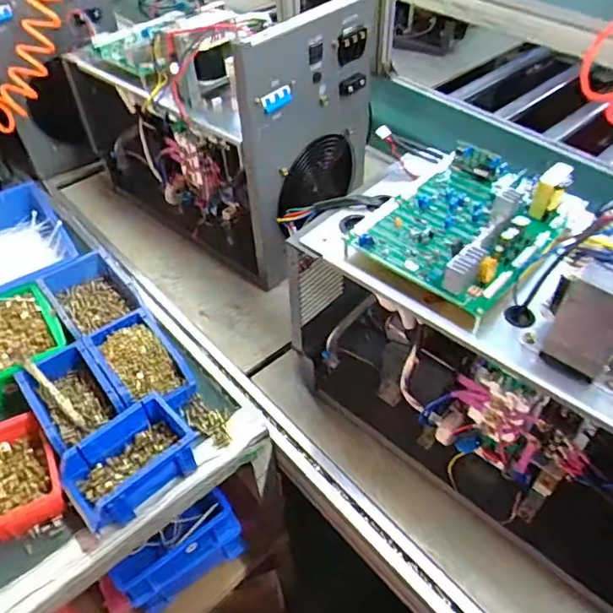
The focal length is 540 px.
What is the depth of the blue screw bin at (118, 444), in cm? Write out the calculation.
Edges: (73, 505), (187, 424)
Real size ≈ 18.3 cm
Apparent size = sqrt((187 - 73)^2 + (505 - 424)^2) = 140 px
Distance from the camera = focal length * real size / apparent size = 540 * 18.3 / 140 = 70.6 cm
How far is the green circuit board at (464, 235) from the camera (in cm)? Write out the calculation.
Edges: (432, 294), (548, 180)
Real size ≈ 18.4 cm
Apparent size = sqrt((548 - 432)^2 + (294 - 180)^2) = 163 px
Distance from the camera = focal length * real size / apparent size = 540 * 18.4 / 163 = 61.0 cm
